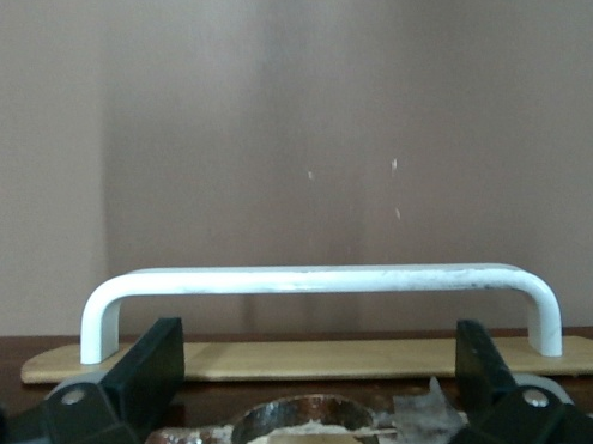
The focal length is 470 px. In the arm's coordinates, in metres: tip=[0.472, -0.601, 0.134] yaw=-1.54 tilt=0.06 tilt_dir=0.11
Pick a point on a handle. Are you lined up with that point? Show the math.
Handle: pixel (321, 279)
Spot straight below the gripper: (321, 333)
Offset right in the image ≈ 0.000 m
Offset up in the image ≈ 0.021 m
Image right, in the arm's axes = (cos(yaw), sin(yaw)) = (cos(-1.54), sin(-1.54)) = (0.031, -1.000)
Image up, in the arm's axes = (-sin(yaw), cos(yaw)) = (1.000, 0.031)
Move = offset right × image right + offset up × image up = 0.000 × (0.031, -1.000) + 0.021 × (1.000, 0.031) = (0.021, 0.001) m
New position = tip + move = (0.472, -0.601) + (0.021, 0.001) = (0.493, -0.600) m
Distance to move = √(0.021² + 0.001²) = 0.021 m
Lined up (within 0.02 m)? 0.021 ≥ 0.02, so no
